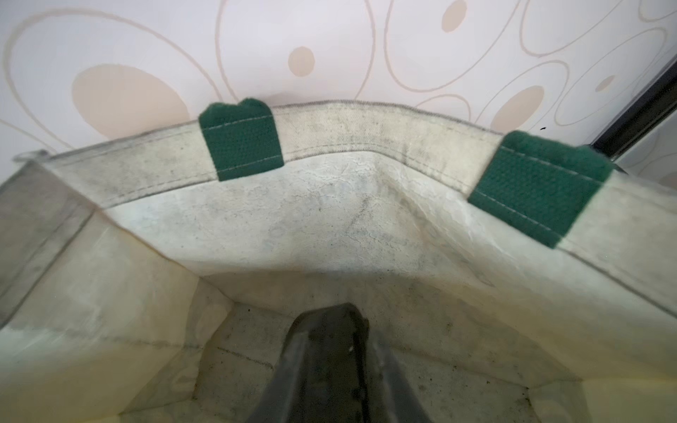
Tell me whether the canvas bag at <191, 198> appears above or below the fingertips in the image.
The canvas bag at <191, 198> appears above the fingertips in the image.
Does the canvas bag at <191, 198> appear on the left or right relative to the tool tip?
Left for the canvas bag at <191, 198>.
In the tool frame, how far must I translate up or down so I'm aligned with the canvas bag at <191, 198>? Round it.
Move the gripper 3cm up.
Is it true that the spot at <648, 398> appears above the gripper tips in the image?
No.
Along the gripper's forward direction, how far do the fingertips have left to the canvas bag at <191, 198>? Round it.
I'd say 6cm.
